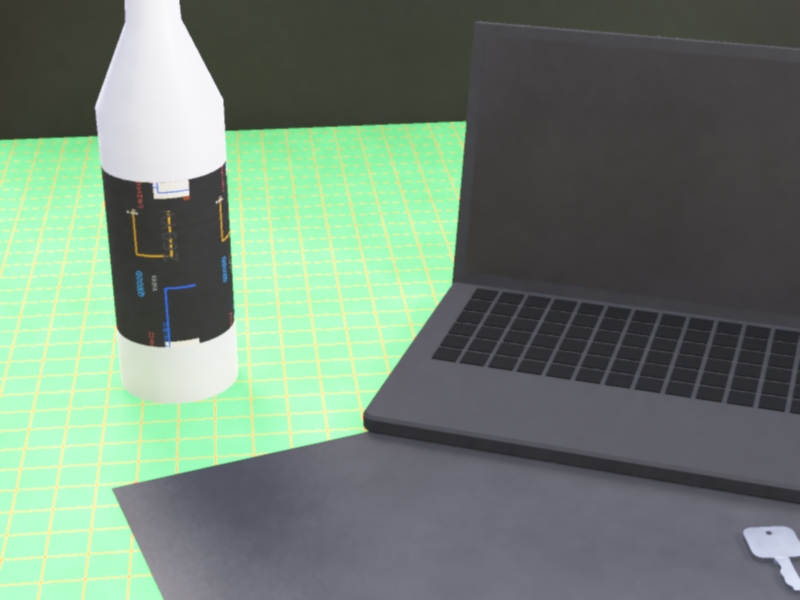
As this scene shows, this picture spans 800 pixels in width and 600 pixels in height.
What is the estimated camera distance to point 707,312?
103.0 centimetres

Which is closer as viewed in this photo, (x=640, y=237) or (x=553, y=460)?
(x=553, y=460)

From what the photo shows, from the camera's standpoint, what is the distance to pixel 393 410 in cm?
91.4

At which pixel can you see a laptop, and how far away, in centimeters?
(620, 264), 104.2 centimeters

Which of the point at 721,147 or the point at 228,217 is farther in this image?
the point at 721,147

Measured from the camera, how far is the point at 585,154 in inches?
40.83

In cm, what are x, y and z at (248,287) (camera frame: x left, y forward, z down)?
(11.2, 110.3, -0.9)

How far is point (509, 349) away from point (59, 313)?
12.80 inches

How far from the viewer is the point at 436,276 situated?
1.119m

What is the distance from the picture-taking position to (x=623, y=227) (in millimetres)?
1037

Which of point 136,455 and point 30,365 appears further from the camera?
point 30,365

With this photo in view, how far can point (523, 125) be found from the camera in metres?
1.047

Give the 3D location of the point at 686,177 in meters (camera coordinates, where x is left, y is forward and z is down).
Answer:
(-0.195, 1.019, -0.083)

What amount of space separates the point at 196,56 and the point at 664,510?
37.8cm

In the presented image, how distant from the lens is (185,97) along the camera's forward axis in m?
0.872

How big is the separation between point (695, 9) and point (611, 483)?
0.689 meters

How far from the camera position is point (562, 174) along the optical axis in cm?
104.4

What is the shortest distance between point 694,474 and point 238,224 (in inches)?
19.37
